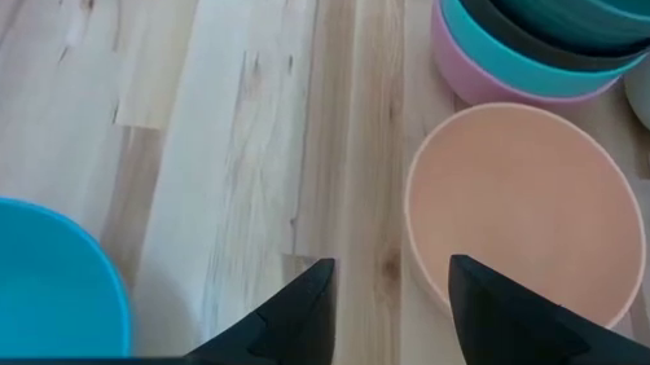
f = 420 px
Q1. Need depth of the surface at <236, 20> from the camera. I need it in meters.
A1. 0.356

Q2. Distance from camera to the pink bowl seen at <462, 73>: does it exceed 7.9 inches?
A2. Yep

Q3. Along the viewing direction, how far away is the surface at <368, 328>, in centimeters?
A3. 27.4

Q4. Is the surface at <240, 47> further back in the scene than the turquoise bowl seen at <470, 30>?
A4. Yep

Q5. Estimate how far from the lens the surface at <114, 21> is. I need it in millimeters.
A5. 344

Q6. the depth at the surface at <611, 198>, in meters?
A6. 0.252

